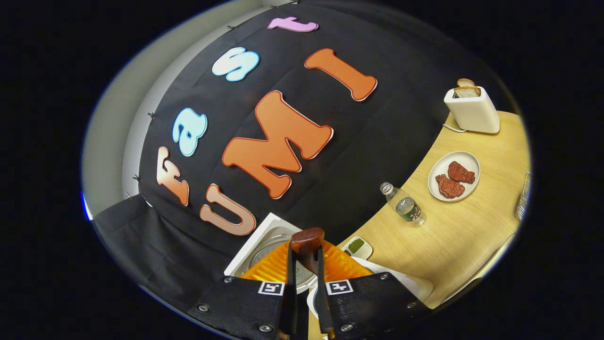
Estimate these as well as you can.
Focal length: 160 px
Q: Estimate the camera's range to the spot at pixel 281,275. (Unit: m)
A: I'd estimate 0.075 meters.
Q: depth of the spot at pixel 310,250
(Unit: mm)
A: Close to 109 millimeters.
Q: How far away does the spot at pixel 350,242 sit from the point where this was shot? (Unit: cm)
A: Estimated at 58.2 centimeters.
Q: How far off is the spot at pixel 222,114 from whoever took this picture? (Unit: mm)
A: 512 millimeters, roughly.
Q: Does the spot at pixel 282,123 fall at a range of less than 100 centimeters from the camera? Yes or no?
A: Yes
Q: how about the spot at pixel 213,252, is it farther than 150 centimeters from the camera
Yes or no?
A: No
